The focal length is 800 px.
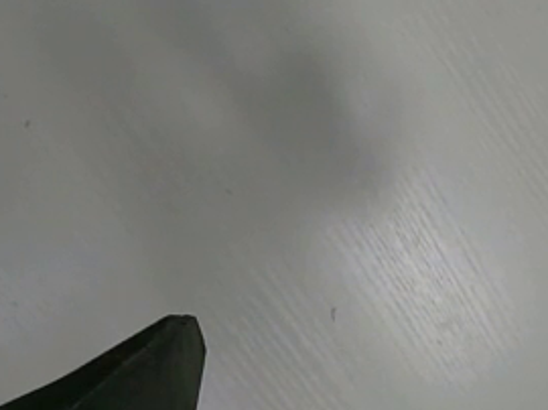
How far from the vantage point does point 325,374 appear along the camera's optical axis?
383 mm

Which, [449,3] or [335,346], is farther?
[335,346]

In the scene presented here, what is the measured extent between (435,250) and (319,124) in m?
0.080

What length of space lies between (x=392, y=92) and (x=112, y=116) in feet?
0.409

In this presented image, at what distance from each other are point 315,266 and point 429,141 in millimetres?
79

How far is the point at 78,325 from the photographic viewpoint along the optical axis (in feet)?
1.259

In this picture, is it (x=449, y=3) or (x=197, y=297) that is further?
(x=197, y=297)

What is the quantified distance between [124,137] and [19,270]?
77mm

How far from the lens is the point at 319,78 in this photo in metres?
0.363

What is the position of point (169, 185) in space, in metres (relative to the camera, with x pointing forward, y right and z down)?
(0.373, -0.046, -0.008)

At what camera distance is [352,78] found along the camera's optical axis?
0.363m

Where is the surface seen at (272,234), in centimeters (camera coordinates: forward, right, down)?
(37.5, 0.0, 1.4)

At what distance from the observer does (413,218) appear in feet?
1.217

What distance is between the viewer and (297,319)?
38.0 cm

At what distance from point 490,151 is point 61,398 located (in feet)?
0.958

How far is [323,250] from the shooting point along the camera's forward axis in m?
0.375

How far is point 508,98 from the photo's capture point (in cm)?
36.1

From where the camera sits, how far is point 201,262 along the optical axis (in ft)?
1.239

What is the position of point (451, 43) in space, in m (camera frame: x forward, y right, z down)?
(0.359, 0.081, -0.074)

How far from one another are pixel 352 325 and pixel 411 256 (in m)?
0.043
